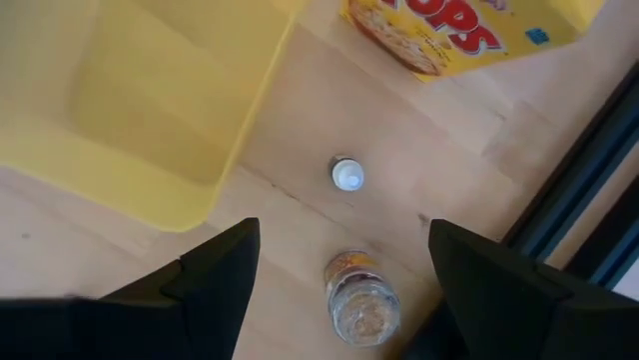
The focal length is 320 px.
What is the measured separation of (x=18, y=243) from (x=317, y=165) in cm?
20.3

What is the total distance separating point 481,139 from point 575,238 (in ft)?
0.336

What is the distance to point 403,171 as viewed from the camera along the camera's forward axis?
222mm

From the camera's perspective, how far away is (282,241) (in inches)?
8.81

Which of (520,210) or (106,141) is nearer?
(106,141)

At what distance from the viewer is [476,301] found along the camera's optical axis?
80 millimetres

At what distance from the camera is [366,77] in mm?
211

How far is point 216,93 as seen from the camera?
0.206 m

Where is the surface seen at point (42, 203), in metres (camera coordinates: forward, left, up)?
(0.209, 0.180, -0.016)

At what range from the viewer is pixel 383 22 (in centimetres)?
17.2

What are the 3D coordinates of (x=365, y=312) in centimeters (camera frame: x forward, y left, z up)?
(17.6, -2.6, -7.3)

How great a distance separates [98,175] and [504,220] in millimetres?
281

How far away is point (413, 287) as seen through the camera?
0.236 meters

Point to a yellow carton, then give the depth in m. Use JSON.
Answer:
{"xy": [469, 31], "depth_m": 0.132}

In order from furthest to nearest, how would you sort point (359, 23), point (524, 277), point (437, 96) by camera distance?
1. point (437, 96)
2. point (359, 23)
3. point (524, 277)

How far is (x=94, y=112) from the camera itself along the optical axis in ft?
0.665

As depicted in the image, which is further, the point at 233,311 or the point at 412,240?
the point at 412,240

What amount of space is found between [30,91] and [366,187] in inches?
8.69

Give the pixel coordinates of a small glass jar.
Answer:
[361,301]

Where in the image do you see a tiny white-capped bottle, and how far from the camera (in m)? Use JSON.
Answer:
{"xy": [346, 177], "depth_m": 0.177}
